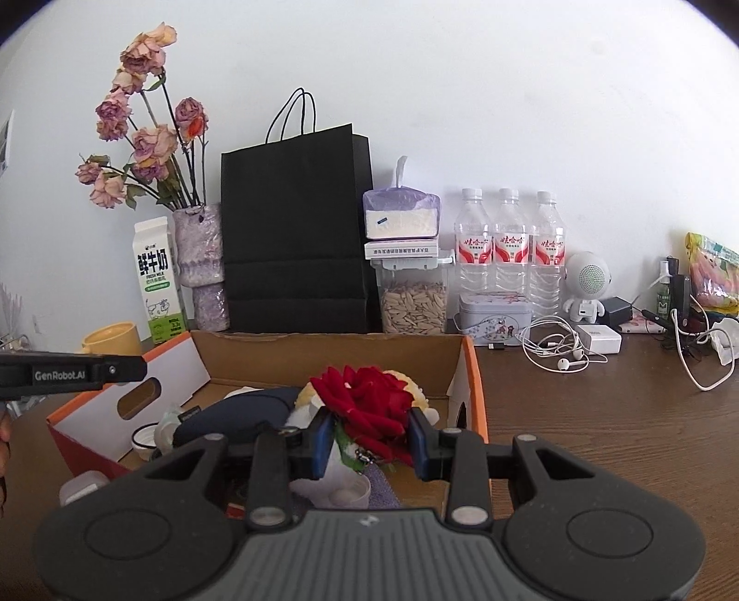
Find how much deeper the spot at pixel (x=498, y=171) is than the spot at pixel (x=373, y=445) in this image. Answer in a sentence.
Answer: The difference in camera distance, the spot at pixel (x=498, y=171) minus the spot at pixel (x=373, y=445), is 377mm.
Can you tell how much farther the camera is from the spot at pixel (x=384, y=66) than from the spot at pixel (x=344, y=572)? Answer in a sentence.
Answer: From the camera, the spot at pixel (x=384, y=66) is more distant than the spot at pixel (x=344, y=572) by 429mm.
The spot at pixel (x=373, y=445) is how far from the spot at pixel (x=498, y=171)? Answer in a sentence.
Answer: Taking depth into account, the spot at pixel (x=498, y=171) and the spot at pixel (x=373, y=445) are 533mm apart.
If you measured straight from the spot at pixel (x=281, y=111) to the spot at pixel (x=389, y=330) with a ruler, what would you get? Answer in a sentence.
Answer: distance from the spot at pixel (x=281, y=111) to the spot at pixel (x=389, y=330) is roughly 423mm
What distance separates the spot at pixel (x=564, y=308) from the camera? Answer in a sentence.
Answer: The distance from the camera to the spot at pixel (x=564, y=308) comes out to 518mm.
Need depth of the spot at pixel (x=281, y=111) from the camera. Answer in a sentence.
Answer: Measured from the camera, the spot at pixel (x=281, y=111) is 491mm away.
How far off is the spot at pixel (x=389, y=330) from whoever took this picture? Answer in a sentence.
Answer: The spot at pixel (x=389, y=330) has a depth from the camera of 515mm.
